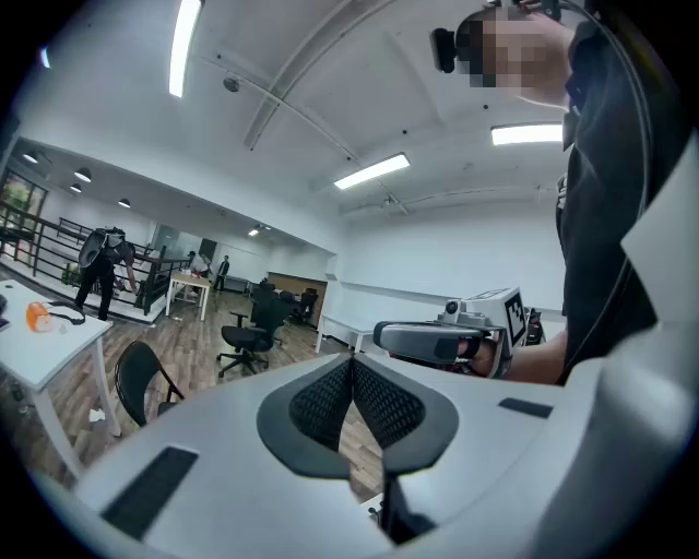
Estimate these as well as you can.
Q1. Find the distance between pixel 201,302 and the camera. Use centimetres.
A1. It's 337.3 centimetres away.

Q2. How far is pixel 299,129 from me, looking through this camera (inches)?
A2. The depth is 76.8 inches.

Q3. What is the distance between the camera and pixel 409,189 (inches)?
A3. It's roughly 107.5 inches from the lens.

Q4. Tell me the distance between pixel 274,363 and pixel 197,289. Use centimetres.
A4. Somewhere around 465.6 centimetres.

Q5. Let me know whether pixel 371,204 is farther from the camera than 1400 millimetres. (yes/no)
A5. Yes.

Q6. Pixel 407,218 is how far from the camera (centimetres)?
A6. That's 313.0 centimetres.

